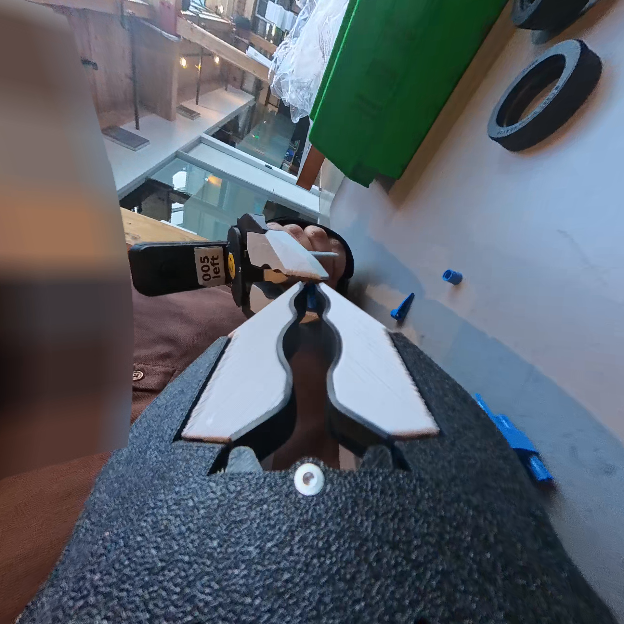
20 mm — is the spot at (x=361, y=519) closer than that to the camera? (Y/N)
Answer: N
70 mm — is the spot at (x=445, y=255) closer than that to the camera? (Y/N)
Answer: N
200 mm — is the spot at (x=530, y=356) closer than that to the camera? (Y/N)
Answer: Y
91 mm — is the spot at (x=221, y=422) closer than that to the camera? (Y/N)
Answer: Y
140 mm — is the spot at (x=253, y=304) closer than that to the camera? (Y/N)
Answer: N
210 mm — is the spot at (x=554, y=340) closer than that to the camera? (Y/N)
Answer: Y
